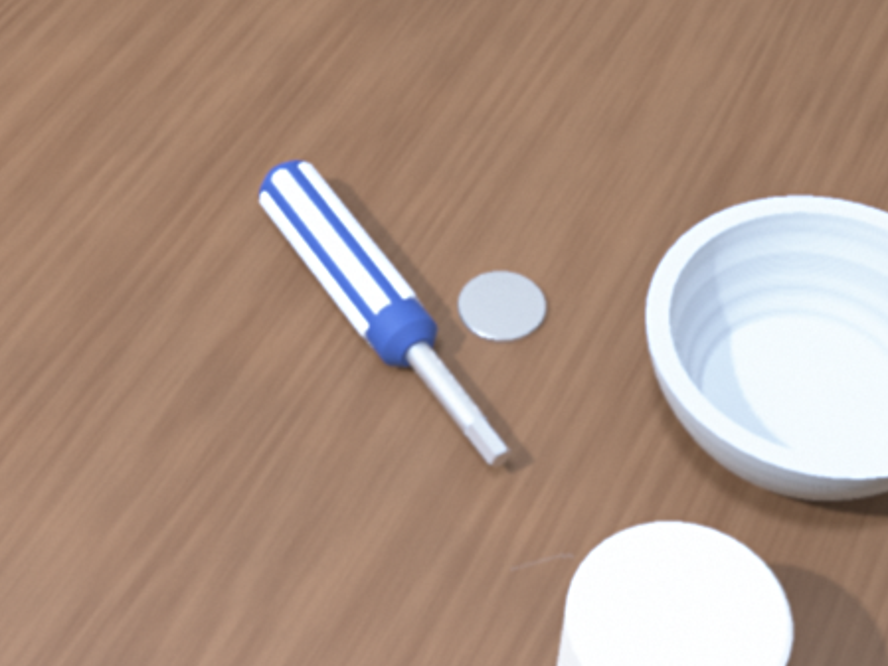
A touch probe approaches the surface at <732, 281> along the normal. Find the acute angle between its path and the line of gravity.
Approx. 63°.
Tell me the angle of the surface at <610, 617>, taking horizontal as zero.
Approx. 0°.
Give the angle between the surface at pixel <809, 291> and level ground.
Approx. 59°.
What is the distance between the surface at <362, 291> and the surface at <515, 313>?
Approx. 3.7 cm.
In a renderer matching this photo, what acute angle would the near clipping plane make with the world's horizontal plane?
Approx. 39°.
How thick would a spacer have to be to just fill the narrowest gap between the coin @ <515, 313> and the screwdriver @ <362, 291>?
Approx. 1.0 cm.
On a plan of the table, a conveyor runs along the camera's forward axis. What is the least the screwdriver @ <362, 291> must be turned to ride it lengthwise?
Approx. 34°.
